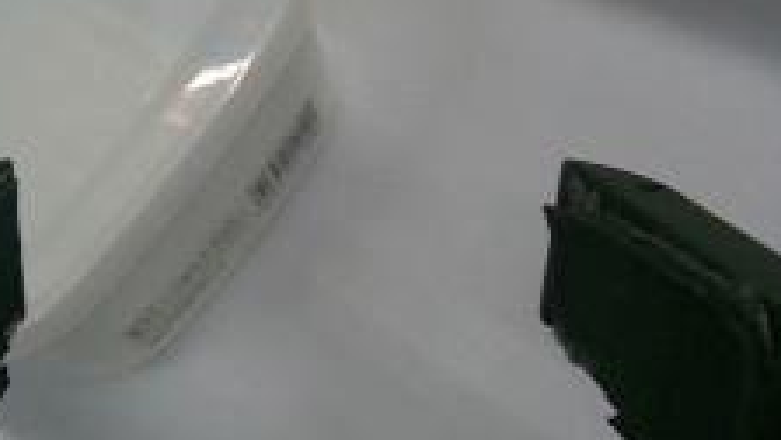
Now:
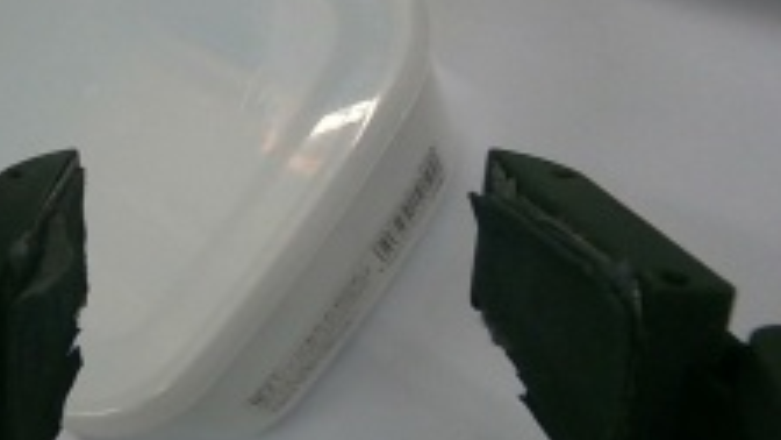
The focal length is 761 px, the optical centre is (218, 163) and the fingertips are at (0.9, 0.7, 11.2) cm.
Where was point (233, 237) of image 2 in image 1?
[112, 175]
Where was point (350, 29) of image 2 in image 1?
out of view
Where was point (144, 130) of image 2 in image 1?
[29, 71]
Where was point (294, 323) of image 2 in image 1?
[170, 260]
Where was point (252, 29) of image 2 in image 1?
out of view
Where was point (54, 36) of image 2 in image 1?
out of view
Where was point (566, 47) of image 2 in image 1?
[438, 14]
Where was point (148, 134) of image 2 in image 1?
[32, 75]
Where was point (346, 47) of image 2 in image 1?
[231, 0]
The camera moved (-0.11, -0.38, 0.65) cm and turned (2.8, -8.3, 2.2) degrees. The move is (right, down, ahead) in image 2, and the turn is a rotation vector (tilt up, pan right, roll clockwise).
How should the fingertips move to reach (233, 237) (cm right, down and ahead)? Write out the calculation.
In image 1: (112, 175)
Lens distortion: small
Without the rotation = (112, 175) rotated by (-2.8, 8.3, -2.2) degrees = (224, 214)
Shift in y = 214 - 237 = -23 px
Pixels from centre = 214 - 163 = 51 px
Depth = (focal length × move down - pixels from centre × move ahead) / shift = (761 × (-0.38) - 51 × 0.65) / (-23) = (-289.18 - 33.15) / (-23) = -322.33 / (-23) = 14.0 cm
Right of the camera = (x - centre x) × depth / focal length = (233 - 218) × 14.0 / 761 = 0.3 cm
Down from the camera = (y - centre y) × depth / focal length = (237 - 163) × 14.0 / 761 = 1.4 cm
From the fingertips = (right, down, depth) - fingertips = (0.3, 1.4, 14.0) - (0.9, 0.7, 11.2) = (-0.6, 0.7, 2.8) cm
Would closing now pinch that exact spot? no
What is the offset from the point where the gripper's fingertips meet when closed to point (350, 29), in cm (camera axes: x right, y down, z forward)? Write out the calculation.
In image 1: out of view, so can't triangulate
Depth by eye ≈ 14.4 cm
Right of the camera = (x - centre x) × depth / focal length = (350 - 218) × 14.4 / 761 = 2.5 cm
Down from the camera = (y - centre y) × depth / focal length = (29 - 163) × 14.4 / 761 = -2.5 cm
From the fingertips = (right, down, depth) - fingertips = (2.5, -2.5, 14.4) - (0.9, 0.7, 11.2) = (1.6, -3.2, 3.2) cm
Would closing now pinch that exact spot? no
